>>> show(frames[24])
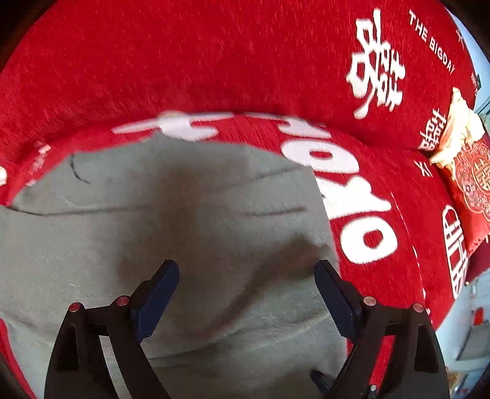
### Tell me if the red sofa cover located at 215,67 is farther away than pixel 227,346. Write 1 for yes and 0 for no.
1

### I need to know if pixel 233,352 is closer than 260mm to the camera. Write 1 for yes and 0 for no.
1

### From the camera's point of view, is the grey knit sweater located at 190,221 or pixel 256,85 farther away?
Pixel 256,85.

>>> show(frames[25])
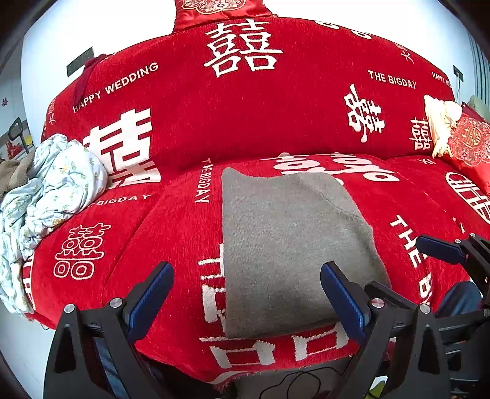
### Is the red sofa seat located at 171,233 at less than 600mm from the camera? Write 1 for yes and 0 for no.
1

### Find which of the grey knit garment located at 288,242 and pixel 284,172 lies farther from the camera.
Pixel 284,172.

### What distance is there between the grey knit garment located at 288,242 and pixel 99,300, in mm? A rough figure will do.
338mm.

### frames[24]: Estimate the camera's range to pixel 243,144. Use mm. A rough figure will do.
203mm.

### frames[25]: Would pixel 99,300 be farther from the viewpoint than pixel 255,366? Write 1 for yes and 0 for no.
1

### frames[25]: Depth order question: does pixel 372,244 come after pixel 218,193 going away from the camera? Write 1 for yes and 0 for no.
0

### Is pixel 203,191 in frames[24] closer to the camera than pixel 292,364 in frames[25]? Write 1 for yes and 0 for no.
1

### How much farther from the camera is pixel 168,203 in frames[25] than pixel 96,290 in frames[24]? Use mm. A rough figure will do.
316mm.

